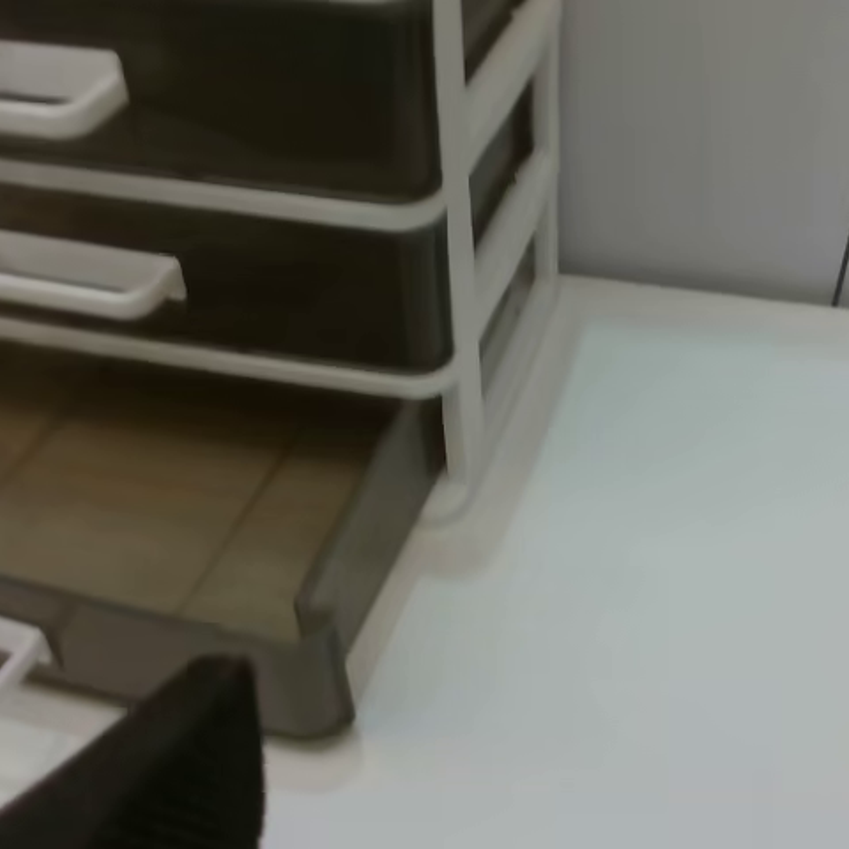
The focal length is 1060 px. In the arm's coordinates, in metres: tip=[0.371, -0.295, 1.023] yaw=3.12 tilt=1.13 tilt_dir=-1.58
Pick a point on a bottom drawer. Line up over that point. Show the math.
Bottom drawer: at (179, 513)
Going straight down, the gripper lands: below the image
Offset right in the image ≈ -0.184 m
Offset up in the image ≈ 0.252 m
Image right, in the arm's axes = (cos(yaw), sin(yaw)) = (cos(3.12), sin(3.12)) = (-1.000, 0.022)
Image up, in the arm's axes = (-sin(yaw), cos(yaw)) = (-0.022, -1.000)
Move = offset right · image right + offset up · image up = -0.184 · (-1.000, 0.022) + 0.252 · (-0.022, -1.000) = (0.178, -0.256) m
Goal = tip + move = (0.371, -0.295) + (0.178, -0.256) = (0.549, -0.551) m
Length of the move = √(0.178² + (-0.256)²) = 0.312 m
Lined up to begin with (within 0.02 m)? 0.312 ≥ 0.02, so no
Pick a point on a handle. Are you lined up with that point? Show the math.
Handle: at (53, 92)
Going straight down, the gripper lands: below the image
Offset right in the image ≈ -0.181 m
Offset up in the image ≈ 0.286 m
Image right, in the arm's axes = (cos(yaw), sin(yaw)) = (cos(3.12), sin(3.12)) = (-1.000, 0.022)
Image up, in the arm's axes = (-sin(yaw), cos(yaw)) = (-0.022, -1.000)
Move = offset right · image right + offset up · image up = -0.181 · (-1.000, 0.022) + 0.286 · (-0.022, -1.000) = (0.175, -0.290) m
Goal = tip + move = (0.371, -0.295) + (0.175, -0.290) = (0.546, -0.585) m
Length of the move = √(0.175² + (-0.290)²) = 0.339 m
Lined up (within 0.02 m)? 0.339 ≥ 0.02, so no
